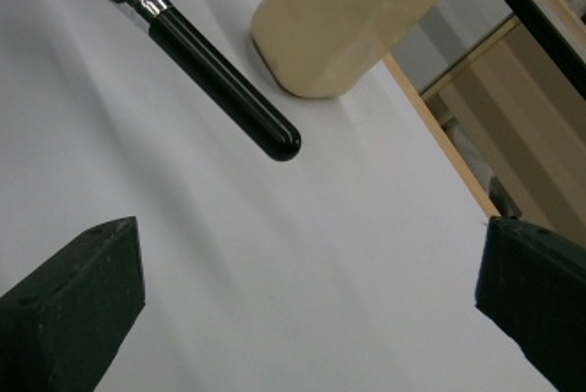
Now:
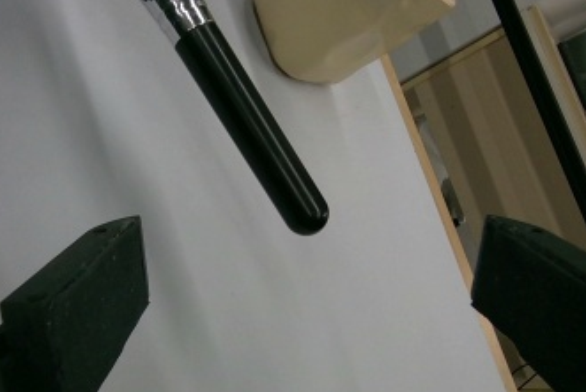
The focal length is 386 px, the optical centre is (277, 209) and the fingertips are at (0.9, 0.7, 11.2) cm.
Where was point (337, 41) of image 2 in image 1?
[333, 52]
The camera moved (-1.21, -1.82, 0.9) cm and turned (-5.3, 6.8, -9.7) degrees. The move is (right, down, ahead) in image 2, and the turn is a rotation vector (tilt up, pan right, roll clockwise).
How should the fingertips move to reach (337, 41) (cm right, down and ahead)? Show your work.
Same point in image 1: (333, 52)
Lens distortion: small
With the camera's turn undone = (333, 52) rotated by (5.3, -6.8, 9.7) degrees = (318, 20)
Parallax in y = 20 - 41 = -21 px
Pixels from centre = 20 - 209 = -189 px
Depth = (focal length * move down - pixels from centre * move ahead) / parallax = (386 * (-1.82) - (-189) * 0.9) / (-21) = (-702.52 - (-170.1)) / (-21) = -532.42 / (-21) = 25.4 cm
Right of the camera = (x - centre x) * depth / focal length = (337 - 277) * 25.4 / 386 = 3.9 cm
Down from the camera = (y - centre y) * depth / focal length = (41 - 209) * 25.4 / 386 = -11.1 cm
Offset = (right, down, depth) - fingertips = (3.9, -11.1, 25.4) - (0.9, 0.7, 11.2) = (3.0, -11.8, 14.2) cm
If I closed now, would that point be between the fingertips? no
